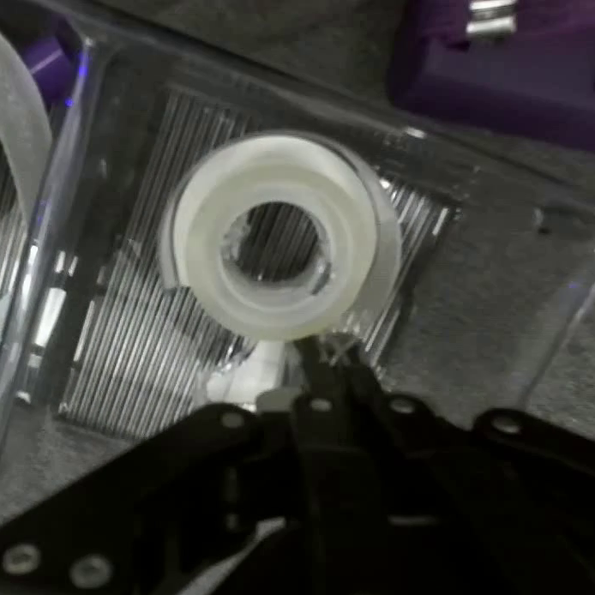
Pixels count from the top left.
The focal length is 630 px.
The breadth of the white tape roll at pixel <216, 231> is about 6.5 centimeters.
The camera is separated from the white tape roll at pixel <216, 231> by 16.1 centimeters.
